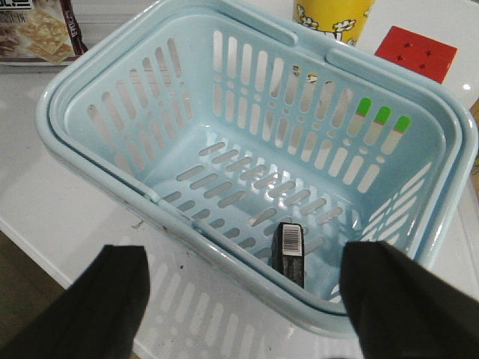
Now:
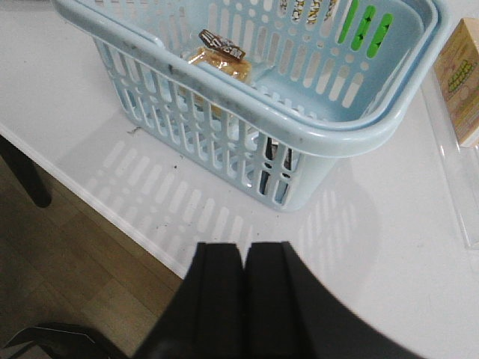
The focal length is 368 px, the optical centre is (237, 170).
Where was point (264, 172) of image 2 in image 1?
hidden
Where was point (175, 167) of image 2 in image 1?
[181, 267]
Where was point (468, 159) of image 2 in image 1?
out of view
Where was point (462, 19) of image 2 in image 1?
out of view
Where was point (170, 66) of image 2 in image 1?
[164, 227]
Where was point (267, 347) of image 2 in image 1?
on the gripper
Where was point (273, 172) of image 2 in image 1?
hidden
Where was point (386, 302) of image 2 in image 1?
out of view
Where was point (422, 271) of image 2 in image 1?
out of view
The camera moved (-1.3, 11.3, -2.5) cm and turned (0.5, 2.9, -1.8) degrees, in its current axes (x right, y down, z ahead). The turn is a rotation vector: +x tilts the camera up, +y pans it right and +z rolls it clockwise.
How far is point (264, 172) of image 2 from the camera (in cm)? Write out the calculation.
Same point in image 1: hidden, so can't triangulate
Estimated depth ≈ 36.1 cm
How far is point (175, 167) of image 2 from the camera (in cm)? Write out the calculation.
Same point in image 1: (181, 267)
Lens distortion: small
With the camera's turn undone = (181, 267) rotated by (-0.5, -2.9, 1.8) degrees = (159, 269)
Disparity in y = 269 - 167 = 102 px
Pixels from centre = 269 - 170 = 99 px
Depth = (focal length × move down - pixels from centre × move ahead) / disparity = (368 × 11.3 - 99 × (-2.5)) / 102 = (4158.4 - (-247.5)) / 102 = 4405.9 / 102 = 43.2 cm
